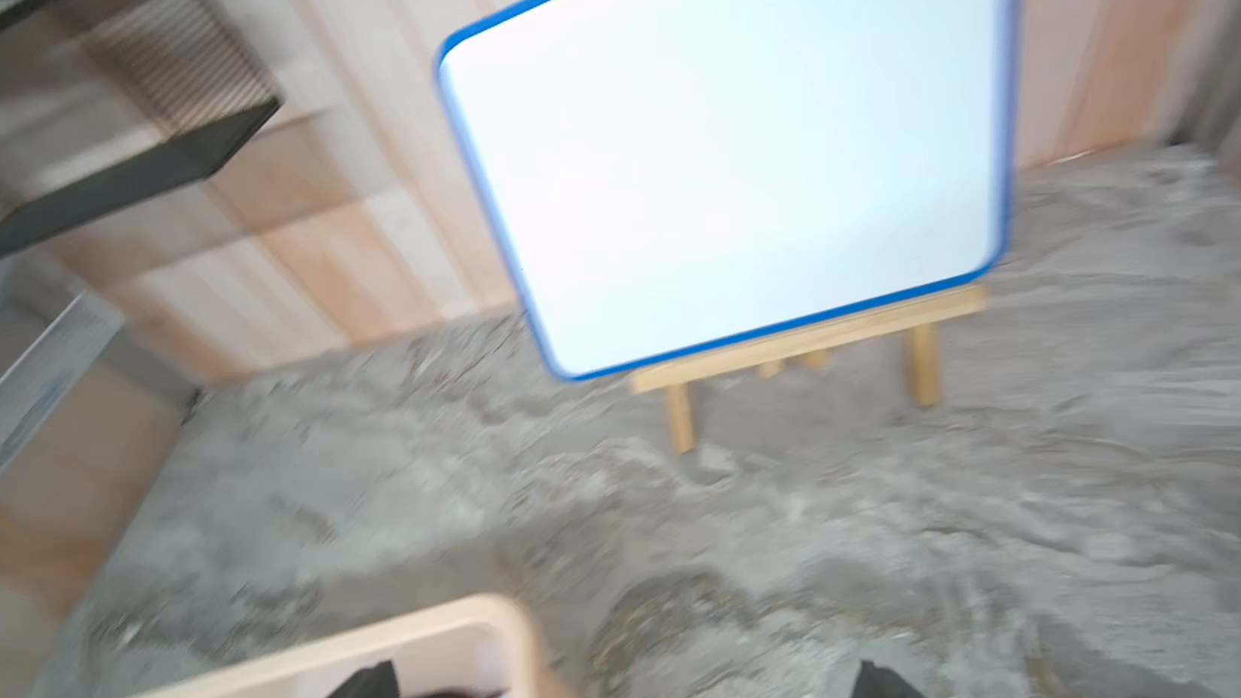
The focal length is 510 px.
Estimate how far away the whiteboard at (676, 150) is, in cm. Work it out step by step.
Actual size ≈ 30.4 cm
Opposite edges: (482, 199), (1013, 67)
Size in the image = √((1013 - 482)² + (199 - 67)²) = 547 px
Depth = focal length × actual size / size in the image = 510 × 30.4 / 547 = 28.3 cm
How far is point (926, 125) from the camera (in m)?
0.274
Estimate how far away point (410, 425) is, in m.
0.550
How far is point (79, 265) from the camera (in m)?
0.592
